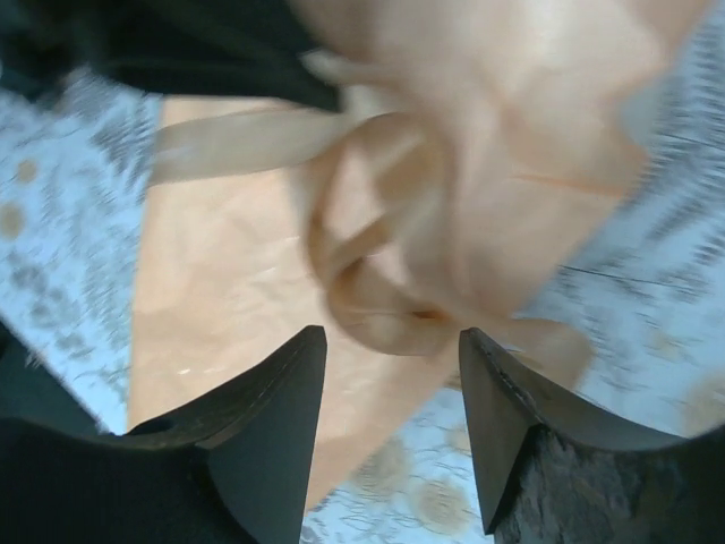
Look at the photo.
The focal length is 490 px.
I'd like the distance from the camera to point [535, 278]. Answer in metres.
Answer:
That's 0.209 m.
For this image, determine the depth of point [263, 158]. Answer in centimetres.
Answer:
I'd say 23.0 cm.
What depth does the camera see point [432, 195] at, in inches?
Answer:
8.3 in.
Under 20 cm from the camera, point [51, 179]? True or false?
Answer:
False
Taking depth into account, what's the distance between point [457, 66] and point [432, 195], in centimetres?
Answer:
Estimated: 5.2 cm.
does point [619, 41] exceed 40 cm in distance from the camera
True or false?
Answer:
False
